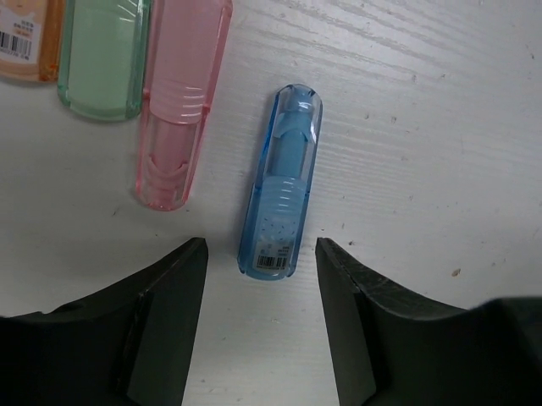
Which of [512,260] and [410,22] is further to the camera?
[512,260]

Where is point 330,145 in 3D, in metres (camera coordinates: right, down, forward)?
(0.026, -0.028, 0.149)

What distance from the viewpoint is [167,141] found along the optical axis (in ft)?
0.410

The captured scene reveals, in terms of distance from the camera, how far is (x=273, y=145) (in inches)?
5.31

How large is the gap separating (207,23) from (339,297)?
0.340 ft

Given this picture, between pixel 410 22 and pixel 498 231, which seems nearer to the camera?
pixel 410 22

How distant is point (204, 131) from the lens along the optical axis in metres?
0.135

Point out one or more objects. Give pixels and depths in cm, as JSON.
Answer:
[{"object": "table", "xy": [423, 128], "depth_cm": 15.5}]

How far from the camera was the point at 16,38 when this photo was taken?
105mm

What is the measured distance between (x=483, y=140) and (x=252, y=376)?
6.79 inches

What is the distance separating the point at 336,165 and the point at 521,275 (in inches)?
5.58

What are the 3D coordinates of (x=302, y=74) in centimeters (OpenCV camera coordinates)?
(1.2, -5.5, 13.7)

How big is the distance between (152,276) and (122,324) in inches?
1.17

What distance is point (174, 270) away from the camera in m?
0.104

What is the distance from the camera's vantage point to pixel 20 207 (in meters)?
0.131

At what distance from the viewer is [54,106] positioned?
123mm

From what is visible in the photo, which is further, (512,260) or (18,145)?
(512,260)

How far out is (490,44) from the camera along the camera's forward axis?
14.9 centimetres
